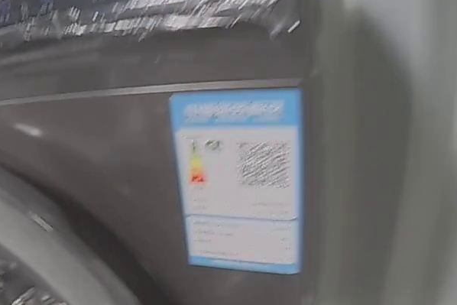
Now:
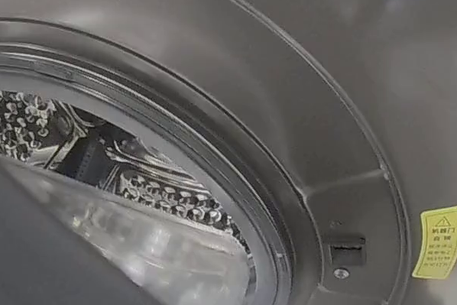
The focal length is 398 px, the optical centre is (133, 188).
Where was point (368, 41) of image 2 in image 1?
[182, 279]
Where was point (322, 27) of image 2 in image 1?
[162, 267]
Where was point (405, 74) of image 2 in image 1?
[199, 296]
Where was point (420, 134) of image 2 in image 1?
out of view
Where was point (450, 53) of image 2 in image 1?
[219, 293]
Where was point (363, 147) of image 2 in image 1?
out of view
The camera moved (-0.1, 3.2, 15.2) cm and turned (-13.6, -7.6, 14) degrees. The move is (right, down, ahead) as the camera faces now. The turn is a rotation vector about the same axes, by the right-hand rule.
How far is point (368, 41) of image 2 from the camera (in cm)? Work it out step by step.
Same point in image 1: (182, 279)
Lens distortion: too large to triangulate
Estimated depth ≈ 11.2 cm
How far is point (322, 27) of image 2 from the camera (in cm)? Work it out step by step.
Same point in image 1: (162, 267)
Lens distortion: too large to triangulate
Estimated depth ≈ 11.6 cm
